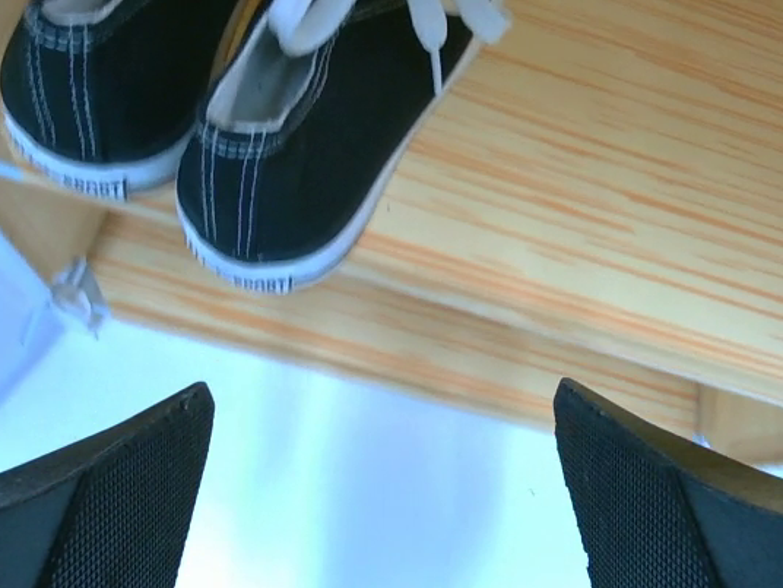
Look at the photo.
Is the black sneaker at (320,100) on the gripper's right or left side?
left
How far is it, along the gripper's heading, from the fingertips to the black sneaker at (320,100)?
3.4 in
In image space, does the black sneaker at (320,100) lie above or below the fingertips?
above
